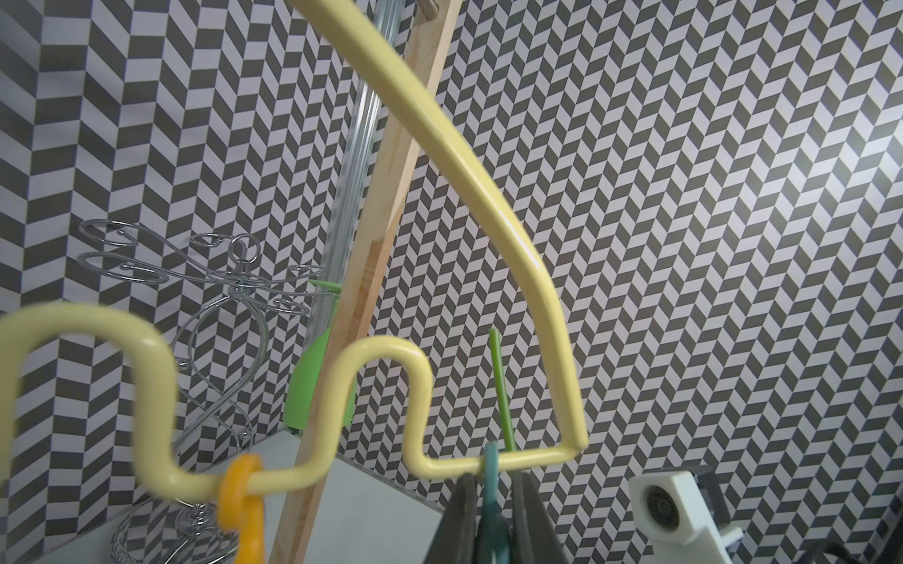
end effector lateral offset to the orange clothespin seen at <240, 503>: 5.7 centimetres left
